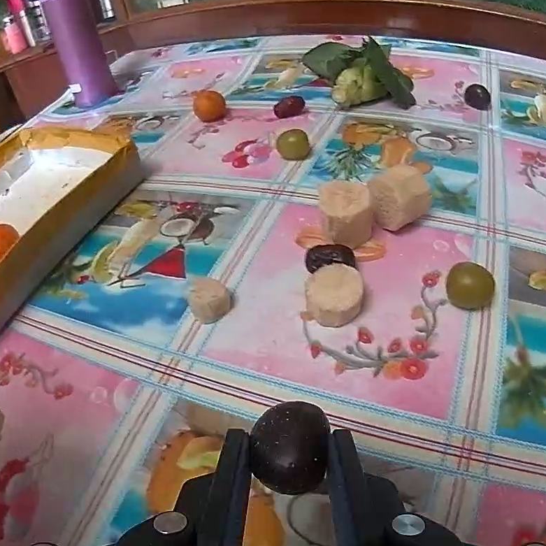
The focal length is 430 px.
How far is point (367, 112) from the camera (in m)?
0.359
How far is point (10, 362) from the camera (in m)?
0.226
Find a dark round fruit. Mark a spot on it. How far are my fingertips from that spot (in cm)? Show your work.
Where the fingertips would meet: at (286, 449), depth ≈ 12.9 cm
Dark round fruit: at (288, 442), depth ≈ 11.2 cm
Ahead = object depth − fingertip depth = 11.2 − 12.9 = -1.7 cm
Right of the fingertips ≈ 0.0 cm
Down from the fingertips ≈ -0.7 cm
Straight-line distance = √(ahead² + right² + down²) = √((-1.7)² + 0.0² + (-0.7)²) = 1.8 cm
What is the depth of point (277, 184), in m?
0.294
